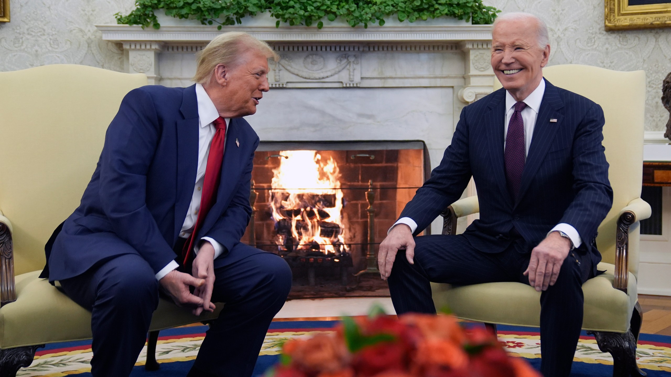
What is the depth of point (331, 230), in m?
3.504
